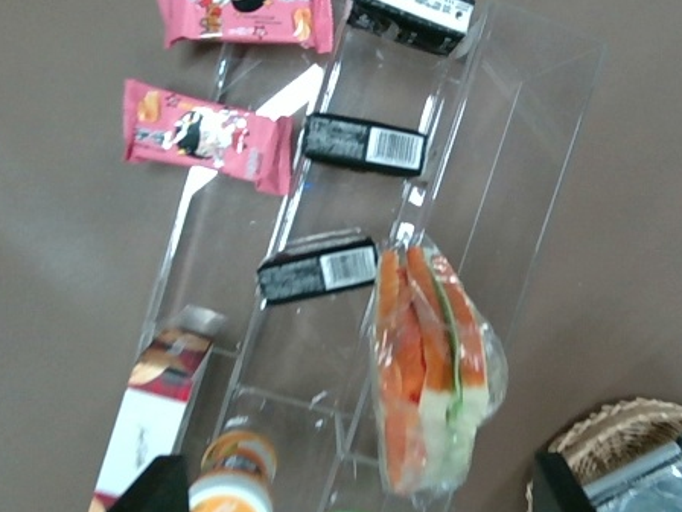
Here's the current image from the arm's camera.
Checking: how far is the point at (672, 255) from my camera right now? (in centimeters) Digits only.
50.4
Compare the depth of the point at (460, 435) and the point at (283, 160). Which is farther?
point at (283, 160)
In this image, which is closer: the point at (341, 451) or the point at (423, 290)?
point at (423, 290)
How much distance lies between the point at (672, 255) and the point at (646, 124), point to point? (in centimeters) Digits only.
12.1
Tell me the distance from the viewpoint to the point at (34, 439). (in centimeters) Digits only.
51.7
